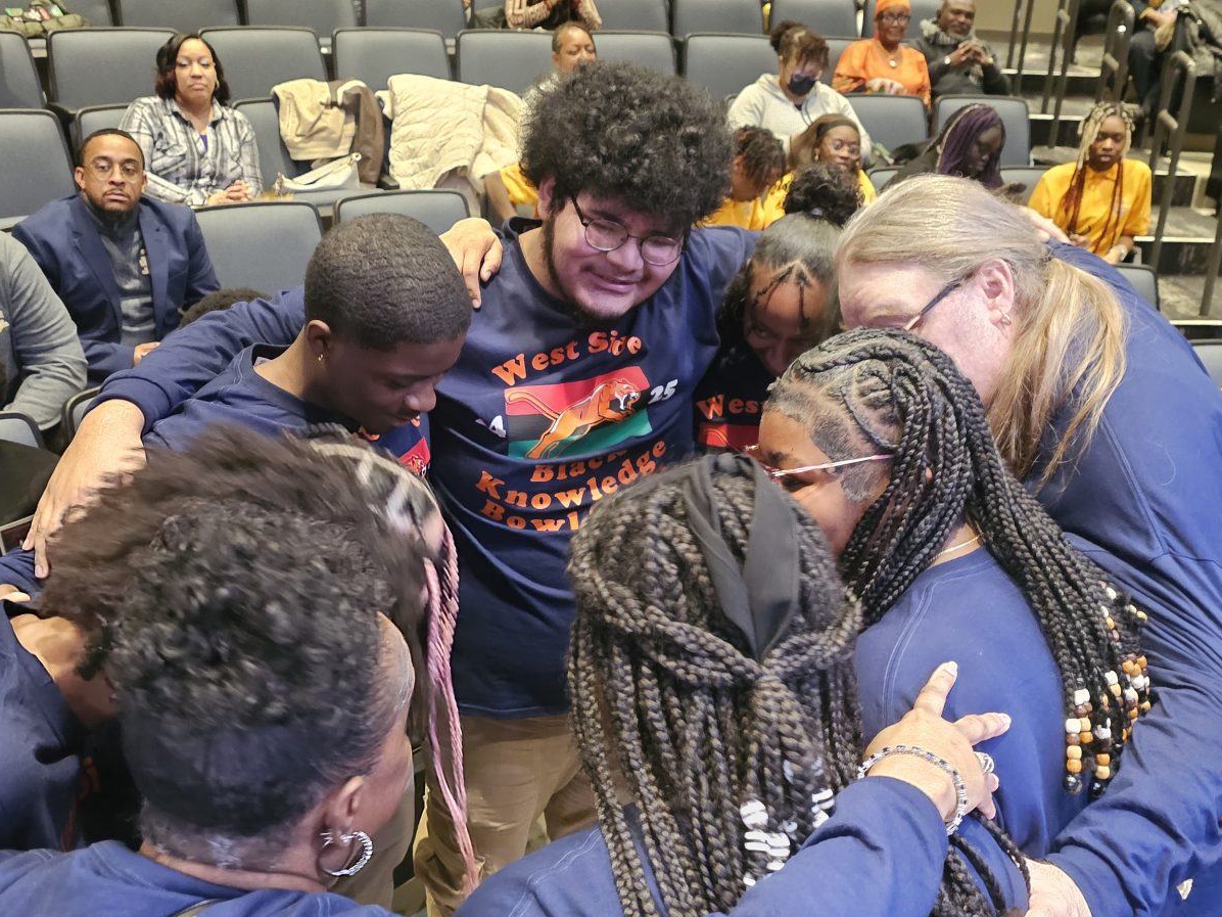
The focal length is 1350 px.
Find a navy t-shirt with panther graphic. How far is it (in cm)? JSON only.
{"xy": [520, 439], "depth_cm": 169.2}
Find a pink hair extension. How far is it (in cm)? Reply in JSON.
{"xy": [445, 701], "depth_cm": 138.5}
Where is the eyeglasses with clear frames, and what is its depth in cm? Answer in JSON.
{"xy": [806, 468], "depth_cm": 116.3}
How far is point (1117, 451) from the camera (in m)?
1.284
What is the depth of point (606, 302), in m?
1.662
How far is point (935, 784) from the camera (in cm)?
100.3
